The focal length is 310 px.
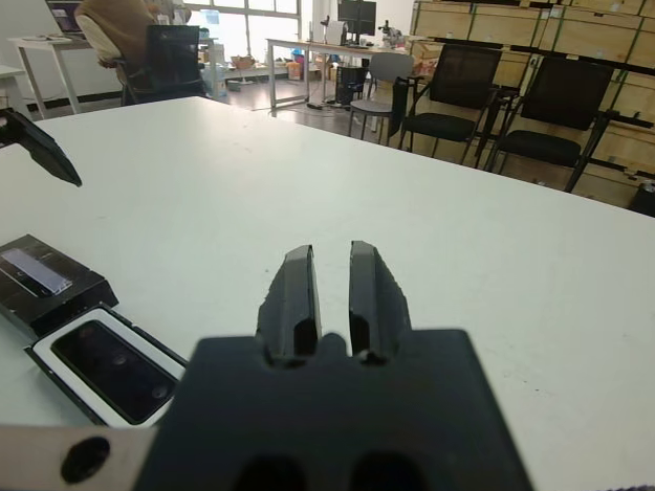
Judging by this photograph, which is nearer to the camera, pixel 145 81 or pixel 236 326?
pixel 236 326

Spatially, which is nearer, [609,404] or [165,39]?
[609,404]

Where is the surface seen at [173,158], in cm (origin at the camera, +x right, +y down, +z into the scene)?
(-24.5, -13.8, 51.3)

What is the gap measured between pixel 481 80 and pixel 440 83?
0.919 feet

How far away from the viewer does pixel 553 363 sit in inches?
8.57

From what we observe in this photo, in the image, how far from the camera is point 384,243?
0.341m

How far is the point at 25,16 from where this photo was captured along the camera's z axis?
2.759 meters

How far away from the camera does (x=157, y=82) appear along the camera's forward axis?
2.101 metres

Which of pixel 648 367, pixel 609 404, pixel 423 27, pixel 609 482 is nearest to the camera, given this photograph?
pixel 609 482

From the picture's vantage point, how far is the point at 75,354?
0.182 m

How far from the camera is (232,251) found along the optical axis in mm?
311

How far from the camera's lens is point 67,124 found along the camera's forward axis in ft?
2.096

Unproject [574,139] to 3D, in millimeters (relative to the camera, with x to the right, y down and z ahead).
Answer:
(1616, -693, 2000)

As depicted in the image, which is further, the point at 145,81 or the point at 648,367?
the point at 145,81

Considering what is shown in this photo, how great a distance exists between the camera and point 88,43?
6.737ft

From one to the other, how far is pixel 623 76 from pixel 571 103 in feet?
1.052

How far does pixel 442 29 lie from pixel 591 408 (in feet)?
10.400

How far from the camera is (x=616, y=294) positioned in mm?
287

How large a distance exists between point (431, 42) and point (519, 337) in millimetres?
3112

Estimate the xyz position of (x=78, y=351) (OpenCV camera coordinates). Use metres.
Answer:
(-0.148, 0.063, 0.185)

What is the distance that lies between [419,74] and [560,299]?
270.0 cm

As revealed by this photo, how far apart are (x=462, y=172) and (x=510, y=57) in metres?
2.419

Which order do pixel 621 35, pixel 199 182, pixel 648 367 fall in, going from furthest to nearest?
1. pixel 621 35
2. pixel 199 182
3. pixel 648 367
